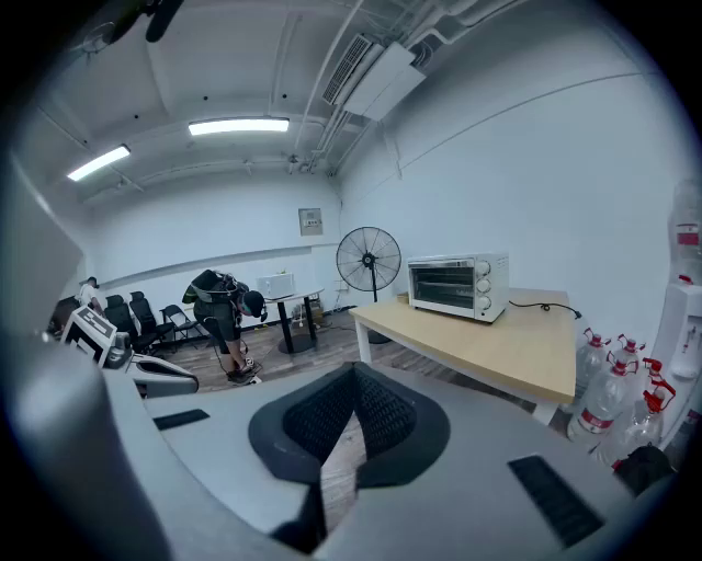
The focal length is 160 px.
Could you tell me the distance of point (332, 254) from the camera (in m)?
3.397

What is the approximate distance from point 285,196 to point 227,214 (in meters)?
1.136

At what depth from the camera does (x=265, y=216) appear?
2741 mm

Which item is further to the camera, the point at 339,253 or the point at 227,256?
the point at 227,256

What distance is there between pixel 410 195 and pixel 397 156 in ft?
2.067

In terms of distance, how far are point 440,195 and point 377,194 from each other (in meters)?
1.081

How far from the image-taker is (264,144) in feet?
6.932

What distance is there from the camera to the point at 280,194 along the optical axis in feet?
9.247

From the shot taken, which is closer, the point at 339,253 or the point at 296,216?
the point at 339,253

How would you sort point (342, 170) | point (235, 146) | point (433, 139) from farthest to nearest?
point (342, 170) > point (235, 146) > point (433, 139)

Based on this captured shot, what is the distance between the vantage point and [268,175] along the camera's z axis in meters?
2.673

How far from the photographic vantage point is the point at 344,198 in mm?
3166

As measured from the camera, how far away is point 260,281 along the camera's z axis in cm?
172.2

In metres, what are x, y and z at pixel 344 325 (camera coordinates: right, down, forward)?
(-0.141, 0.739, 2.729)

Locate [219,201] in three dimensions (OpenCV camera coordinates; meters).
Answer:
(-2.426, -1.482, 2.338)

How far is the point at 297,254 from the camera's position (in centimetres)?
307.3

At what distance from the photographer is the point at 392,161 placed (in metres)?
1.876

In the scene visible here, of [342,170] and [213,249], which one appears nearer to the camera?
[213,249]

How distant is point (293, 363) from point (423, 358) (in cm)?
143.8

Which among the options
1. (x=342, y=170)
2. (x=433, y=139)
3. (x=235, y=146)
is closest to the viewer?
(x=433, y=139)

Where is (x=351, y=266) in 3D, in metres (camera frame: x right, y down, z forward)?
(-0.023, -0.198, 2.087)

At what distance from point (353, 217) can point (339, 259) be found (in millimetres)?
1290

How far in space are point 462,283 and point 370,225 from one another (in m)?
2.193
